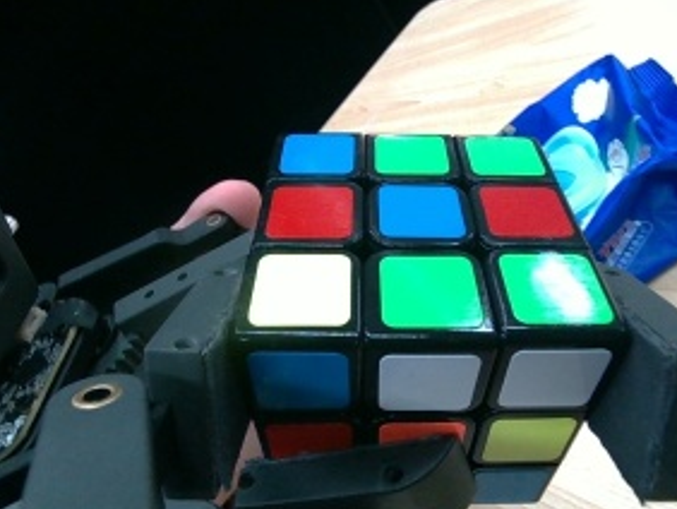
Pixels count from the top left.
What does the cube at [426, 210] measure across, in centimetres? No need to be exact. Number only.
5

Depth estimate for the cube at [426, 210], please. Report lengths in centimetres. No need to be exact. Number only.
8

